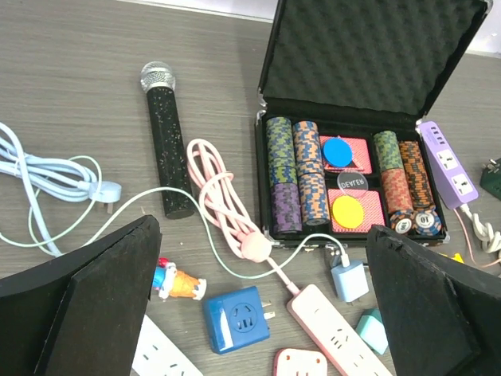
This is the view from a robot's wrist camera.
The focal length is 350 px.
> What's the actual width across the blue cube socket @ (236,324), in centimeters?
I'd put it at 6.4 centimeters.
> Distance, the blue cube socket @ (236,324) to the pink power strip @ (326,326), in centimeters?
Roughly 12.4 centimeters in a straight line.
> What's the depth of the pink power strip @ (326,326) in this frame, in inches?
Somewhere near 17.1 inches.
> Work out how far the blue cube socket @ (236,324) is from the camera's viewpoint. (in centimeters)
37.5 centimeters.
